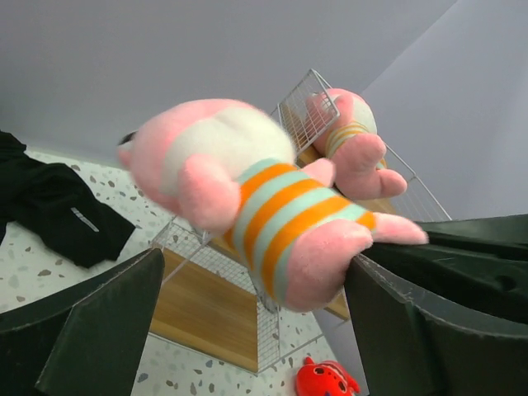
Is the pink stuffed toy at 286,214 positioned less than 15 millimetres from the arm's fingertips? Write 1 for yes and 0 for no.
0

